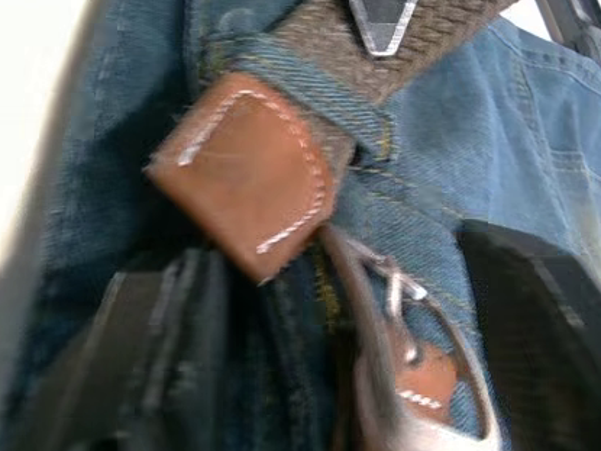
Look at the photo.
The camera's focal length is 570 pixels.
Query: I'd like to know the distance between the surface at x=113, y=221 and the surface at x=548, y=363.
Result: 2.7 inches
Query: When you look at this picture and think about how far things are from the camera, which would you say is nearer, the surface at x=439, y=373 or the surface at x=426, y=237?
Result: the surface at x=439, y=373
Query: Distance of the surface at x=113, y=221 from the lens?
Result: 3.8 inches
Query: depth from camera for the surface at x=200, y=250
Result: 3.2 inches
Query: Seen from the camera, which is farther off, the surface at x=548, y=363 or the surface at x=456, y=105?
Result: the surface at x=456, y=105
